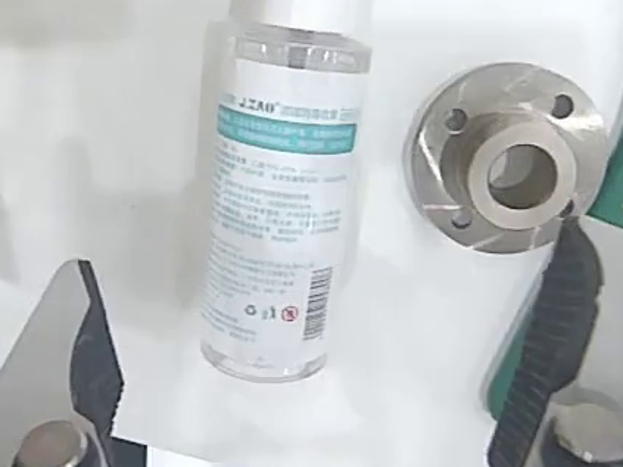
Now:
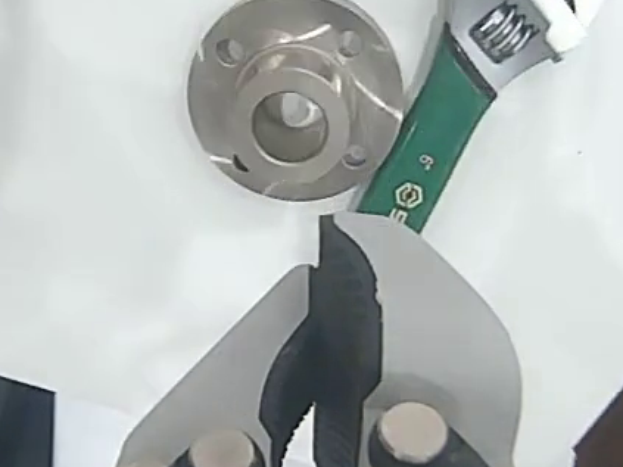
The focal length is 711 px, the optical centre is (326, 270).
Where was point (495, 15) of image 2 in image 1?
out of view
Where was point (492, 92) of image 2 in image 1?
out of view
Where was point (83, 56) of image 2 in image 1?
hidden
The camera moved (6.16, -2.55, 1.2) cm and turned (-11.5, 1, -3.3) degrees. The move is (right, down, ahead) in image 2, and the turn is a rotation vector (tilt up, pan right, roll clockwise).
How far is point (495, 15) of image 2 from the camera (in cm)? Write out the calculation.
Match in image 1: out of view, so can't triangulate
Depth ~ 16.7 cm
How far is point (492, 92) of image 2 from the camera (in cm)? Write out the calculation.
Match in image 1: out of view, so can't triangulate
Depth ~ 17.7 cm
